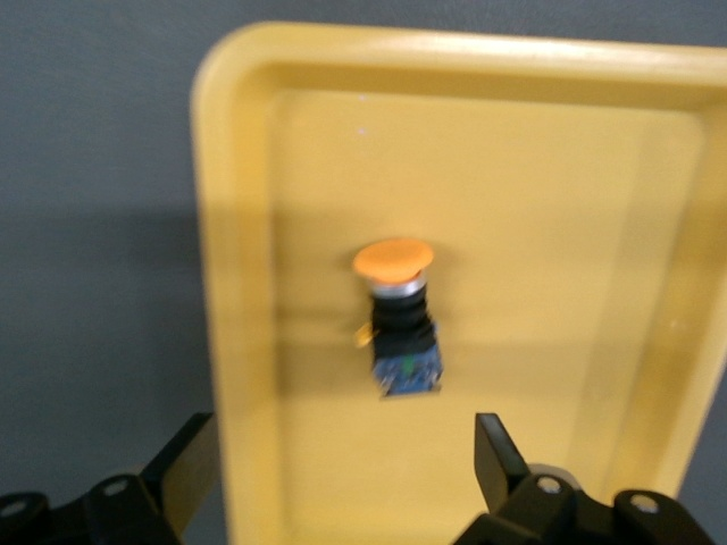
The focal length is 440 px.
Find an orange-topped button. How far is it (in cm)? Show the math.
Location: (394, 260)
Opposite edges: (353, 261), (431, 261)
Apparent size = 431 - 353 = 78 px
True size ≈ 3.7 cm
Depth = focal length * true size / apparent size = 440 * 3.7 / 78 = 20.9 cm
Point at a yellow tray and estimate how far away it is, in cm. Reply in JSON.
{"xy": [557, 167], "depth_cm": 22.1}
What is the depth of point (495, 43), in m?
0.181
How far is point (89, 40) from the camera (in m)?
0.203
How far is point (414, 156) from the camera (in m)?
0.219
